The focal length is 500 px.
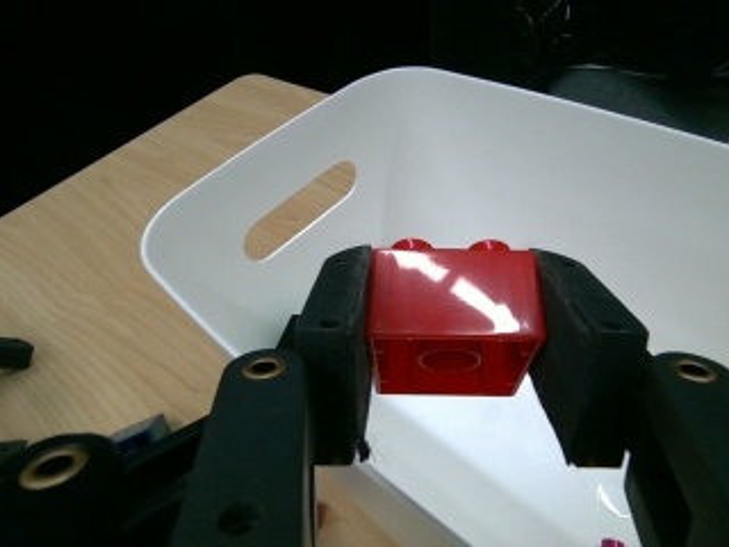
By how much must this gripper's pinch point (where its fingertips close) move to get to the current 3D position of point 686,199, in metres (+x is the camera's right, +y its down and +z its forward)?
(0.123, -0.041, 0.094)

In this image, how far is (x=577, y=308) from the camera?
79 millimetres

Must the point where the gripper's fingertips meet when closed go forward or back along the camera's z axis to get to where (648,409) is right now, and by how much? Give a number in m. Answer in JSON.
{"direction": "back", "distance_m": 0.043}

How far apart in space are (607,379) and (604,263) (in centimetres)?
20.8

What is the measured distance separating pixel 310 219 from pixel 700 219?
29.9 cm

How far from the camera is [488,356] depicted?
0.312 feet

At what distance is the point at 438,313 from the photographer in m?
0.095

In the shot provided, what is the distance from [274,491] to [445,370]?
5.4cm

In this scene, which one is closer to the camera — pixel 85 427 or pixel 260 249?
pixel 85 427

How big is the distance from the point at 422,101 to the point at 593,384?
23.6 cm

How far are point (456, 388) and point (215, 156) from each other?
1.588 feet

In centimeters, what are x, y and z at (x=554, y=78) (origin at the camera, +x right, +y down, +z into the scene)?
(67.6, -69.3, 169.8)

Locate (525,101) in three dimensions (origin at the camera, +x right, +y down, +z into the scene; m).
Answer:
(0.079, -0.084, 0.236)

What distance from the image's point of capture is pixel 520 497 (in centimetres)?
24.9

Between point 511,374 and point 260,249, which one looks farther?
point 260,249

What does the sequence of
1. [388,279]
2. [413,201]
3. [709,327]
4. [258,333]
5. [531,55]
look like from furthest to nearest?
[531,55] → [413,201] → [258,333] → [709,327] → [388,279]

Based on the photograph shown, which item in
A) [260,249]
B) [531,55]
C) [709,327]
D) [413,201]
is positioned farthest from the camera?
[531,55]

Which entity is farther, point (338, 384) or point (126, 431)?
point (126, 431)

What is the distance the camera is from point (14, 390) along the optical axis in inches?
14.46

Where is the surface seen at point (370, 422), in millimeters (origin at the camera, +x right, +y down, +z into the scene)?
(4, 88, 293)

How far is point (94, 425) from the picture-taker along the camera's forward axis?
334 millimetres

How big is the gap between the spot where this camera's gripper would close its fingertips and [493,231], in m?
0.207

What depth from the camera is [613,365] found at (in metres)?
0.072

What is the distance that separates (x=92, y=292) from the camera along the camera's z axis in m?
0.422

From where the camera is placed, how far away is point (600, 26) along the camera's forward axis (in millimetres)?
1623

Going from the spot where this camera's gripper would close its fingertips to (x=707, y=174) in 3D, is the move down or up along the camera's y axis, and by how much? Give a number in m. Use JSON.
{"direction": "up", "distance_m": 0.050}

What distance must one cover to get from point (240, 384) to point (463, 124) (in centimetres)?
23.5
